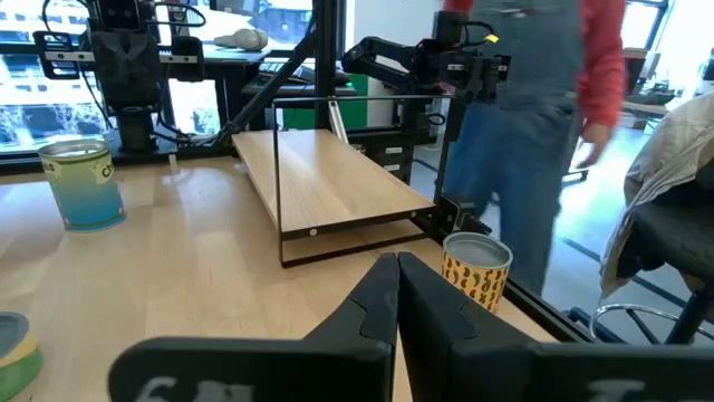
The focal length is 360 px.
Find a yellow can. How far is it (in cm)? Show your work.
Location: (475, 268)
Edge pixels: (443, 260), (506, 278)
Size in the image = sqrt((506 - 443)**2 + (278 - 260)**2) = 66 px
True size ~ 5.9 cm
Distance from the camera = focal length * true size / size in the image = 360 * 5.9 / 66 = 32.2 cm
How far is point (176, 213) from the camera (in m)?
0.50
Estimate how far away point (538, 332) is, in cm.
33.3
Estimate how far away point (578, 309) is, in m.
1.52
